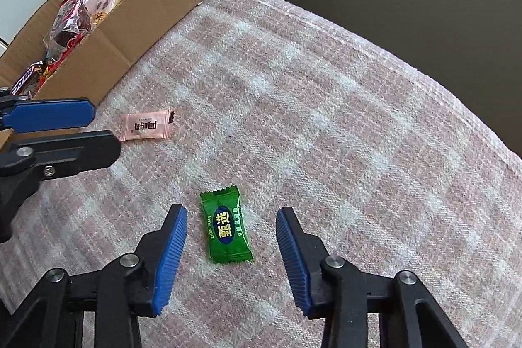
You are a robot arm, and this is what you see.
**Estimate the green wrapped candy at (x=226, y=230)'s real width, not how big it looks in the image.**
2.3 cm

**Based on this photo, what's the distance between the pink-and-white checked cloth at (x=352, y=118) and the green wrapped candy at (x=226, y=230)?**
10.7 cm

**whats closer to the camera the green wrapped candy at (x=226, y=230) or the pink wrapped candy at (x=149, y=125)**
the green wrapped candy

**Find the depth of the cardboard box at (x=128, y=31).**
18.1 cm

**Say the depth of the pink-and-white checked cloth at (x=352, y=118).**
15.4 cm

